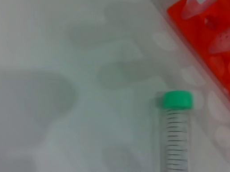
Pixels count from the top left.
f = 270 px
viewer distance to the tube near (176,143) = 0.179 meters
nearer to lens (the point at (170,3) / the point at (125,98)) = the point at (125,98)
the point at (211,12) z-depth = 0.222 meters
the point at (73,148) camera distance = 0.168 meters
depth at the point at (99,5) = 0.200 meters
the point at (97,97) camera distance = 0.182 meters
